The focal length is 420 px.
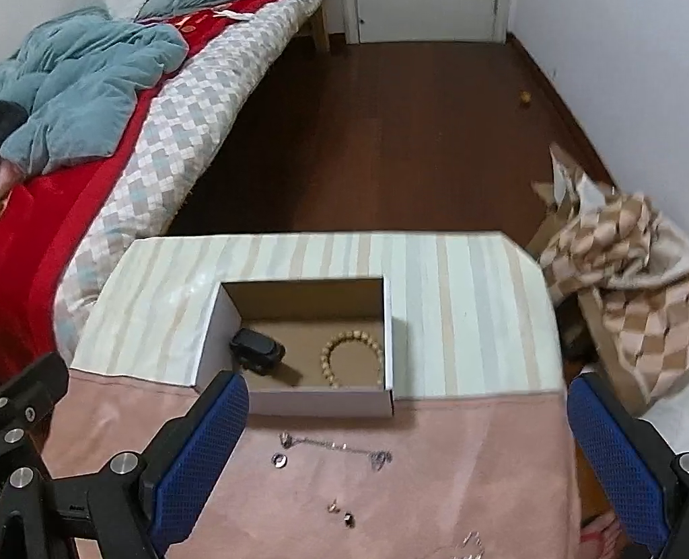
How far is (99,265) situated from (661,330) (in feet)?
3.156

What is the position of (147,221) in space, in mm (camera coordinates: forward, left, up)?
(633, 333, 92)

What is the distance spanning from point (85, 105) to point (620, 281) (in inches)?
44.85

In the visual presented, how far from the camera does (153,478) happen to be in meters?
0.071

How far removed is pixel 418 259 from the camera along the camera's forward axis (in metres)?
0.493

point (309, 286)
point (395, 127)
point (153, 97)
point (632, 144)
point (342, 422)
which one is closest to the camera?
point (342, 422)

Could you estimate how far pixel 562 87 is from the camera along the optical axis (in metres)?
1.373

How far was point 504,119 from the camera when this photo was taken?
1455 millimetres

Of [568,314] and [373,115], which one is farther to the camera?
[373,115]

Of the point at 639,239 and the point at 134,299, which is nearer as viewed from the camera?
the point at 134,299

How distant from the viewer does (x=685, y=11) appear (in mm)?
536

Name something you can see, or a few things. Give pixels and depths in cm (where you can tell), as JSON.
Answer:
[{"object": "thin chain", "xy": [336, 447]}, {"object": "pink cloth", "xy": [478, 476], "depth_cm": 32.9}, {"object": "open cardboard box", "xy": [303, 402], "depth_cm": 35.4}, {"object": "bed", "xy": [74, 181], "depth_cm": 63.5}, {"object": "ring", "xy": [279, 459]}, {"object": "striped cover", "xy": [464, 315], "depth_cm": 43.6}]

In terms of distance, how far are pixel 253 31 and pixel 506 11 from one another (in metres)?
1.577

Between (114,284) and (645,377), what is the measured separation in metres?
0.859

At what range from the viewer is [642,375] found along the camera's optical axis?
561mm

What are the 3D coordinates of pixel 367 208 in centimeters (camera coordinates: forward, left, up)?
(121.0, -6.5, 20.9)

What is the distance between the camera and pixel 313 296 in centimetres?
42.7

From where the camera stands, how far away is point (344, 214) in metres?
1.206
